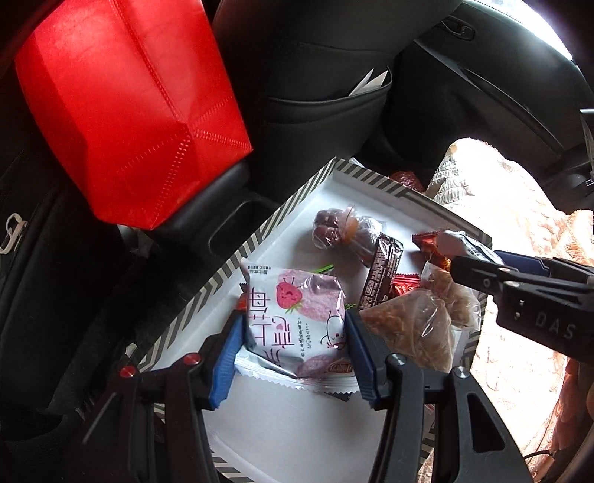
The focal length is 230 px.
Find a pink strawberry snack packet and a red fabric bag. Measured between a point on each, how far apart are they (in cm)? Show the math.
Pink strawberry snack packet: at (296, 309), depth ≈ 11.4 cm
Red fabric bag: at (151, 84), depth ≈ 10.2 cm
Gap in the image plane ≈ 17.8 cm
Depth gap = 11.4 - 10.2 = 1.2 cm
Total distance = √(gap in the image plane² + depth gap²) = √(17.8² + 1.2²) = 17.8 cm
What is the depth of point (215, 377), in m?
0.070
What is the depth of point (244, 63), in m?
0.155
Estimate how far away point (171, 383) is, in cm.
6.2
